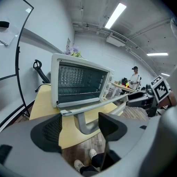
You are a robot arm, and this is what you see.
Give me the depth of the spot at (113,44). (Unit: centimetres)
260.0 centimetres
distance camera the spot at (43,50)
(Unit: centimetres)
78.8 centimetres
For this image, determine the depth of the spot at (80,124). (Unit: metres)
0.078 metres
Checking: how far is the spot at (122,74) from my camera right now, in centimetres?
336.9 centimetres
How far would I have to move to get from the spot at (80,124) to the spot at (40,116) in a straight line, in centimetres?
24.0 centimetres
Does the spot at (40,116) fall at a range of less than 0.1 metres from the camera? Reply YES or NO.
NO
